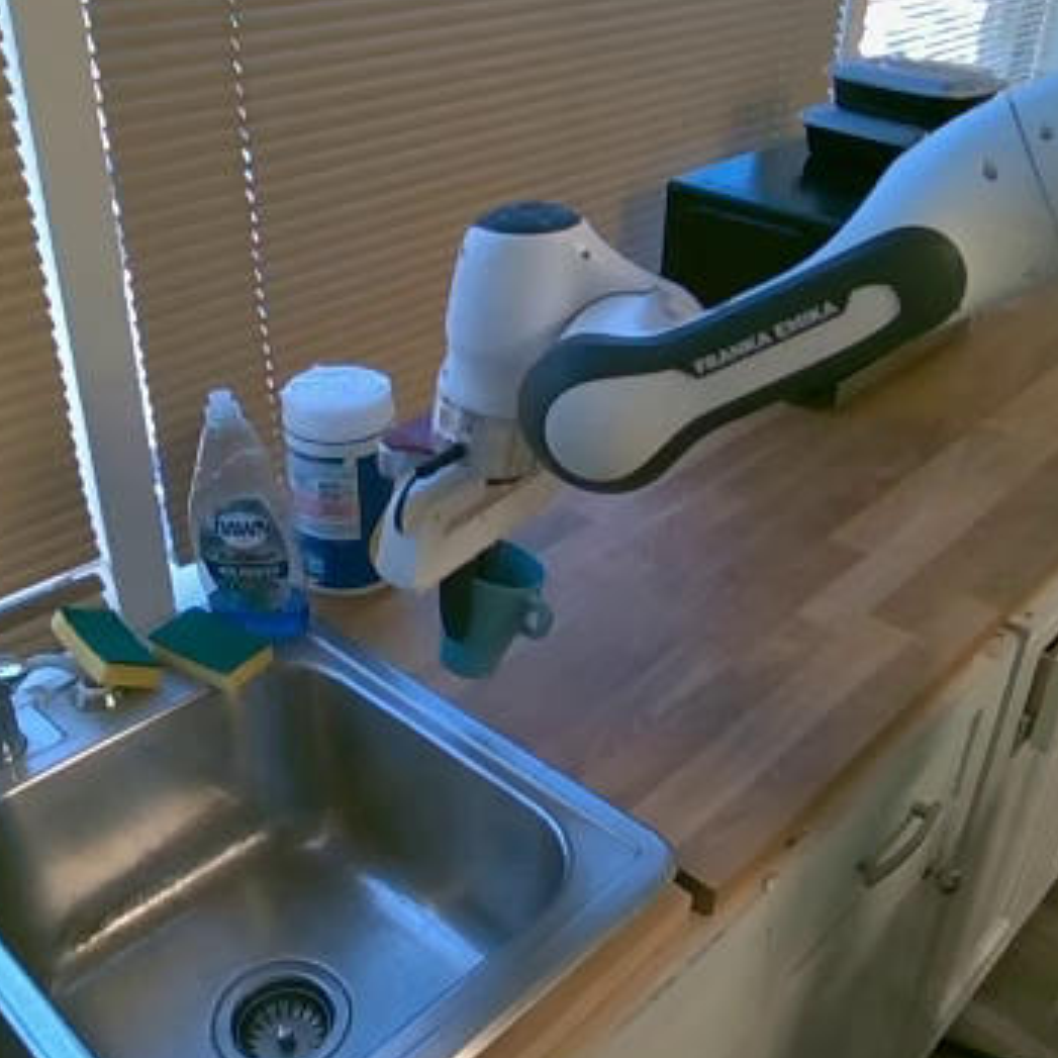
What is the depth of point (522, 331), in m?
0.805
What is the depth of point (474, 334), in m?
0.817
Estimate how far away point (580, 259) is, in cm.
79.1
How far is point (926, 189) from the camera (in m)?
0.665
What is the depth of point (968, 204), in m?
0.656
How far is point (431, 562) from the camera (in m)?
0.868
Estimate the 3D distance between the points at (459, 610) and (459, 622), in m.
0.014
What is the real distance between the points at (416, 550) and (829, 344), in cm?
31.3
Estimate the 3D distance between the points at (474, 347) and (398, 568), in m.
0.166
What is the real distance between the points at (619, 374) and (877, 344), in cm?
14.3
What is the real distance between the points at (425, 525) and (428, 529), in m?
0.004
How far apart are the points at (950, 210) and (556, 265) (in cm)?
23.9
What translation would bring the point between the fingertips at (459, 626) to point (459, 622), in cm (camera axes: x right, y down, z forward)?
0.0, -0.4, -1.6
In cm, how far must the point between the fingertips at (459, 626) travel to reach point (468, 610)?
2.8
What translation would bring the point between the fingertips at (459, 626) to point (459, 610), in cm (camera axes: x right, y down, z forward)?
0.0, -1.4, -2.5
